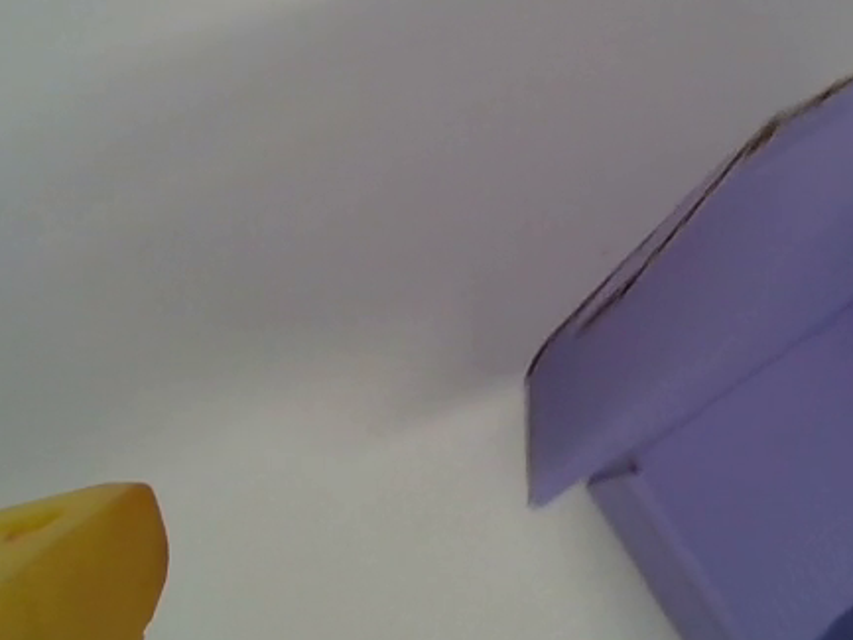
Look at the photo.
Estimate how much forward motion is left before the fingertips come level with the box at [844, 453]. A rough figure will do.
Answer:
approximately 0.14 m
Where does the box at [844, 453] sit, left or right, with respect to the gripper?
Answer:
right
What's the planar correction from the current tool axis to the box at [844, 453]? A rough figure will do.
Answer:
right by 0.10 m, down by 0.12 m
